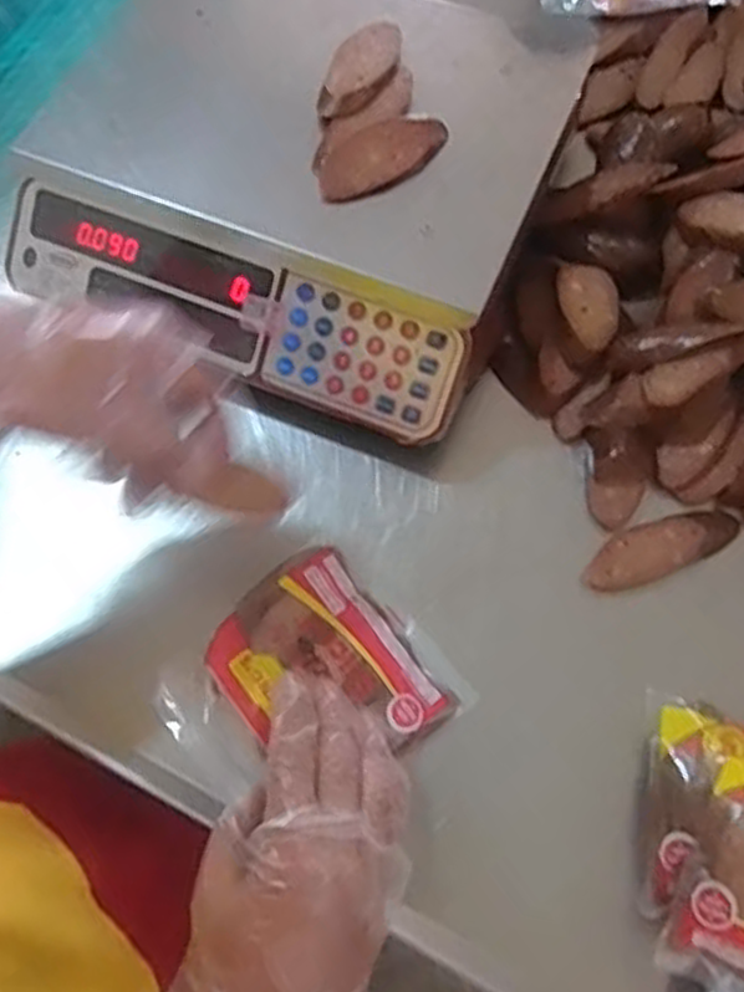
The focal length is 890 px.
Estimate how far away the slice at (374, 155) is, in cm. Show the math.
Endpoints: (318, 187), (446, 127)
Actual size ≈ 9.6 cm
Size in pixels = sqrt((446 - 318)^2 + (187 - 127)^2) = 141 px
Distance = focal length * actual size / size in pixels = 890 * 9.6 / 141 = 60.6 cm
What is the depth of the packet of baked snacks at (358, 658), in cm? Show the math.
Endpoints: (222, 793), (407, 621)
Actual size ≈ 16.0 cm
Size in pixels = sqrt((407 - 222)^2 + (793 - 621)^2) = 253 px
Distance = focal length * actual size / size in pixels = 890 * 16.0 / 253 = 56.3 cm
